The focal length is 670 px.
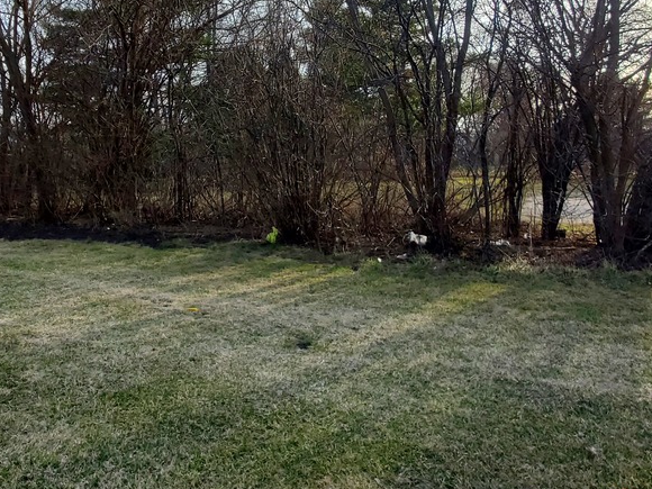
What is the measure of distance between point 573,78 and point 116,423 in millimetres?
5271

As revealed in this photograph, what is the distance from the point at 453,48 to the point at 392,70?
66cm

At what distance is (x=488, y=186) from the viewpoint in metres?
7.22

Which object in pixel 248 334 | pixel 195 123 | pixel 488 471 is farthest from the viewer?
pixel 195 123

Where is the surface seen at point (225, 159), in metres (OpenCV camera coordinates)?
(-1.30, -1.11, 8.29)

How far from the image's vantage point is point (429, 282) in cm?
584

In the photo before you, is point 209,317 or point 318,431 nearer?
point 318,431

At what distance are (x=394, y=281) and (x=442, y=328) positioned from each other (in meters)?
1.49

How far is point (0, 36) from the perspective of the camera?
959 cm

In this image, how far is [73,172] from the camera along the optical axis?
31.4 feet

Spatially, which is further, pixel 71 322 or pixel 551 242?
pixel 551 242

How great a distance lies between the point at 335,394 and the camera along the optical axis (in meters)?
3.24

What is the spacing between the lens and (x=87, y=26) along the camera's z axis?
9114 millimetres

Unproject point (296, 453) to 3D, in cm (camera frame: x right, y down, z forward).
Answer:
(-13, 74, 261)

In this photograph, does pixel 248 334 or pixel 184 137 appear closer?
pixel 248 334

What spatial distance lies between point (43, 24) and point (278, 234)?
17.7 ft

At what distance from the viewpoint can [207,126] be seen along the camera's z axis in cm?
842

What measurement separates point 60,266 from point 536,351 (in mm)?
4573

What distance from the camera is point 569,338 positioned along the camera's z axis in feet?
13.8

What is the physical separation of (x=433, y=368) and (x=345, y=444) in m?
1.05

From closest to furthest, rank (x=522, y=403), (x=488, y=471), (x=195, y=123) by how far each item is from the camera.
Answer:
1. (x=488, y=471)
2. (x=522, y=403)
3. (x=195, y=123)

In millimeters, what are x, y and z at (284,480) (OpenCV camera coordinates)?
(-156, 774, 2409)

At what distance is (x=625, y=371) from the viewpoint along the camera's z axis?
142 inches
